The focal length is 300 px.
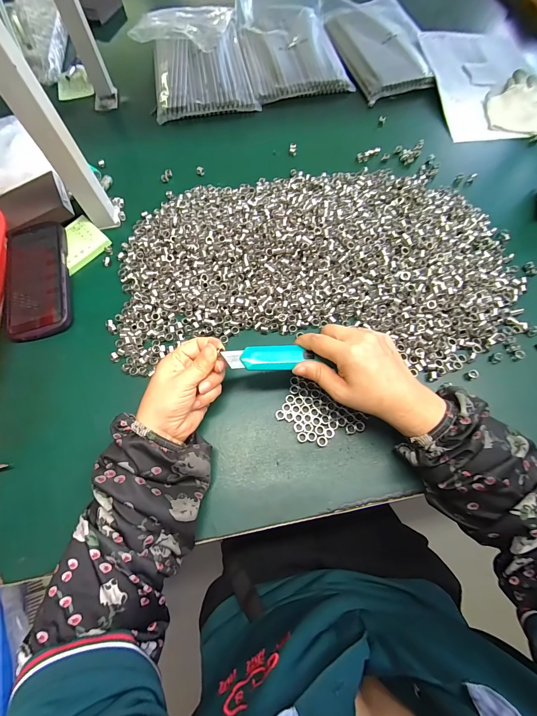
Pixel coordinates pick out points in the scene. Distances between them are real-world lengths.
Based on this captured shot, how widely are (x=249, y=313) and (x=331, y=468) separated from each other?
0.202 meters

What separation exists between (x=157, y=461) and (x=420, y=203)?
0.472m

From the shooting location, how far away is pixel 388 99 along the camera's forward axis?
57.0 centimetres

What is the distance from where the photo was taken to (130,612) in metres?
0.240

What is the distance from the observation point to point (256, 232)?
1.311ft

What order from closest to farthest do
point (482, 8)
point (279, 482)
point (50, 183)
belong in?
point (279, 482)
point (50, 183)
point (482, 8)

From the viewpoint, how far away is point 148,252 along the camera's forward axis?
41.0 centimetres

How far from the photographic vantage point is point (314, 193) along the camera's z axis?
443 millimetres

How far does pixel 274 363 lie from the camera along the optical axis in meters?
0.294

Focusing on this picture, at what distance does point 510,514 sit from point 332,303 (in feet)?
0.868

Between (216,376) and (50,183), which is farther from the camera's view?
(50,183)

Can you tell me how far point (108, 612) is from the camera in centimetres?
23.1

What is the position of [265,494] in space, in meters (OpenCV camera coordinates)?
(-0.003, 0.139, 0.307)

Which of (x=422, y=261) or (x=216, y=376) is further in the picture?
(x=422, y=261)

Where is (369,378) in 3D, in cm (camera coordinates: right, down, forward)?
(8.8, 1.8, 26.1)

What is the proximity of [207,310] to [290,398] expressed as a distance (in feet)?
0.501

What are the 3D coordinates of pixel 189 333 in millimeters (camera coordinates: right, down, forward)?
(-98, -30, 371)

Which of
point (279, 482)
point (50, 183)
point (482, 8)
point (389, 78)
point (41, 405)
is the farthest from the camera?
point (482, 8)

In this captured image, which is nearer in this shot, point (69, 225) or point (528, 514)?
point (528, 514)

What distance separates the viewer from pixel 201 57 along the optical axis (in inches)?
23.26

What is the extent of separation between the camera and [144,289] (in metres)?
0.396

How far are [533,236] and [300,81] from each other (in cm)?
48.6

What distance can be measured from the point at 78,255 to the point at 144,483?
34.1cm
